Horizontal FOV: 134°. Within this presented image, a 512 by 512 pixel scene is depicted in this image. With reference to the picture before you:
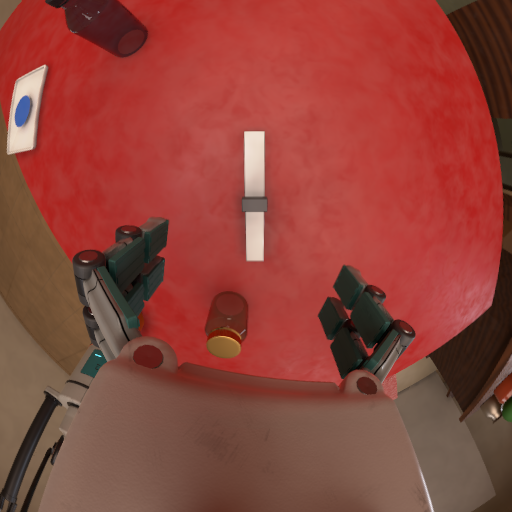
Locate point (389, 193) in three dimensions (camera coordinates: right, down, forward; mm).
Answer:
(212, -99, 295)

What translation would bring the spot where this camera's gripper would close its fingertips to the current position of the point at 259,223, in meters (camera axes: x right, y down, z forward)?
(0.008, -0.056, 0.152)

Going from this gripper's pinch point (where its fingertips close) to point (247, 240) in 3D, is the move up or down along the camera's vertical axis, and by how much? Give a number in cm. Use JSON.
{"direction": "up", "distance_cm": 3.4}

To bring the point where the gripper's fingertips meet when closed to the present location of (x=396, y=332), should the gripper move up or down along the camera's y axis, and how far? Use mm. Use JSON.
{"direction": "down", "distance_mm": 24}

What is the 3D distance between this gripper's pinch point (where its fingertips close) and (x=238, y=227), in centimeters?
18.2

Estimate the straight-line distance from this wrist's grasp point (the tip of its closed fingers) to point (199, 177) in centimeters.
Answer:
20.1

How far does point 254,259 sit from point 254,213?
69mm

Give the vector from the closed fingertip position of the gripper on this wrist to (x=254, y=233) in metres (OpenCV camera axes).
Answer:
(0.001, -0.043, 0.158)

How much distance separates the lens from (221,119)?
0.835 feet

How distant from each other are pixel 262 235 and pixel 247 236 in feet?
0.069

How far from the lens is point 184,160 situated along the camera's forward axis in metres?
0.278

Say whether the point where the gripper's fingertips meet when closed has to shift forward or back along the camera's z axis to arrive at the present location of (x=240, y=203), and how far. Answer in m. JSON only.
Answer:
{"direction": "forward", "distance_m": 0.158}

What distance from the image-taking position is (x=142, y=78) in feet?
0.714

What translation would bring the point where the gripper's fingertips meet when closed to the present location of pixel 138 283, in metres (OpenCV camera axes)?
(-0.063, 0.004, -0.038)

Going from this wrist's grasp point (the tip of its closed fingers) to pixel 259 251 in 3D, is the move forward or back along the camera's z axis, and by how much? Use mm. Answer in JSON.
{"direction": "forward", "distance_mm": 170}

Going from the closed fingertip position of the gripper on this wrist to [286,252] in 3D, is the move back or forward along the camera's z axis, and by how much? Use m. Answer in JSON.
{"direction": "forward", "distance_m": 0.190}

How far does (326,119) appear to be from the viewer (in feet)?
0.830

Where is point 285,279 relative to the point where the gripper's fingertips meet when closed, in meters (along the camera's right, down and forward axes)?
(0.052, 0.027, 0.211)

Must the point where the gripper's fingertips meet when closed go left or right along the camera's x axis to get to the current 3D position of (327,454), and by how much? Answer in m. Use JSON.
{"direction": "right", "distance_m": 0.018}
